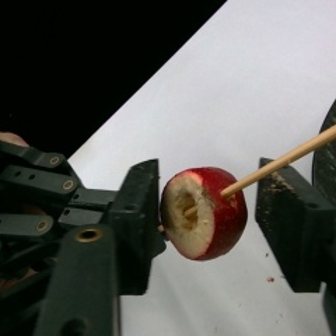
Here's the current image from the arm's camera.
farther of the spot at pixel <27, 194> and the spot at pixel <173, 91>: the spot at pixel <173, 91>
farther of the spot at pixel <185, 224> and the spot at pixel <105, 160>: the spot at pixel <105, 160>
farther of the spot at pixel <113, 141> and the spot at pixel <316, 69>: the spot at pixel <113, 141>
d(the spot at pixel <173, 91>, the spot at pixel <185, 224>): 11.9in
depth to the spot at pixel <14, 316>: 2.5in
